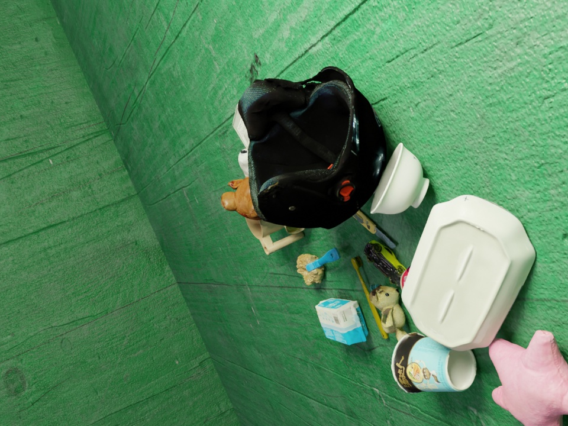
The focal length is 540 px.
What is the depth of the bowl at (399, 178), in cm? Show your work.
Edge pixels: (402, 143), (371, 213)
Physical size across the line of sight ≈ 12.0 cm
Size in the image = √((402 - 371)² + (213 - 143)²) = 77 px
Depth = focal length · physical size / size in the image = 540 · 12.0 / 77 = 84.2 cm
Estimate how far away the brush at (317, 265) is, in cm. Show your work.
Edge pixels: (296, 267), (339, 258)
Physical size across the line of sight ≈ 10.0 cm
Size in the image = √((339 - 296)² + (267 - 258)²) = 44 px
Depth = focal length · physical size / size in the image = 540 · 10.0 / 44 = 122.7 cm
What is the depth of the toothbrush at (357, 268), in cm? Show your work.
Edge pixels: (355, 257), (383, 338)
Physical size across the line of sight ≈ 18.3 cm
Size in the image = √((383 - 355)² + (338 - 257)²) = 86 px
Depth = focal length · physical size / size in the image = 540 · 18.3 / 86 = 114.9 cm
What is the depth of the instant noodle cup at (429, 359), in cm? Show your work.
Edge pixels: (391, 362), (476, 362)
Physical size across the line of sight ≈ 14.9 cm
Size in the image = 476 - 391 = 85 px
Depth = focal length · physical size / size in the image = 540 · 14.9 / 85 = 94.7 cm
